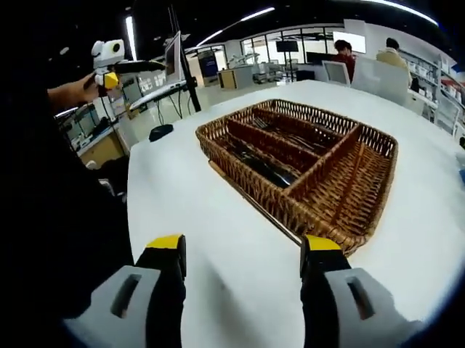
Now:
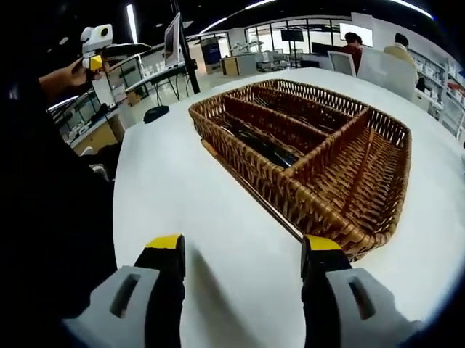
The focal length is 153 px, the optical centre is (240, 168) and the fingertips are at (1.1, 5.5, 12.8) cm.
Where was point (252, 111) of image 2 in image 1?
[253, 134]
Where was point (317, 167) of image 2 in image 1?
[311, 184]
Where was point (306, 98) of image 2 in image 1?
[302, 119]
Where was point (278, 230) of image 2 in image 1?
[280, 237]
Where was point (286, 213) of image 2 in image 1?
[286, 223]
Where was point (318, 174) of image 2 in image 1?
[312, 189]
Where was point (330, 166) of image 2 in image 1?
[322, 181]
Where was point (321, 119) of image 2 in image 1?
[316, 137]
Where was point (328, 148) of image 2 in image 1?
[319, 168]
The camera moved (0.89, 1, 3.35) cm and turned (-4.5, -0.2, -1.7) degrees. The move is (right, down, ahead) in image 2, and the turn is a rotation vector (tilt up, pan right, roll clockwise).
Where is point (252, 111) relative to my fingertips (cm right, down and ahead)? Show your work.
Match in image 1: (253, 134)
Lens distortion: too large to triangulate
Depth ≈ 25.0 cm
Right of the camera ≈ 2.1 cm
Down from the camera ≈ -9.9 cm
From the fingertips = (right, down, depth) - fingertips = (2.1, -9.9, 25.0) - (1.1, 5.5, 12.8) = (1.0, -15.4, 12.2) cm
Between the fingers? no
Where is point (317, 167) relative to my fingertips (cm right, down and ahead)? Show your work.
Match in image 1: (311, 184)
Lens distortion: small
With the camera's turn undone = (311, 184) rotated by (4.5, 0.2, 1.7) degrees = (311, 174)
Disparity in y = 174 - 167 = 7 px, too small to triangulate
Depth ≈ 15.0 cm
Right of the camera ≈ 8.3 cm
Down from the camera ≈ -0.1 cm
From the fingertips = (right, down, depth) - fingertips = (8.3, -0.1, 15.0) - (1.1, 5.5, 12.8) = (7.2, -5.6, 2.2) cm
Between the fingers? no
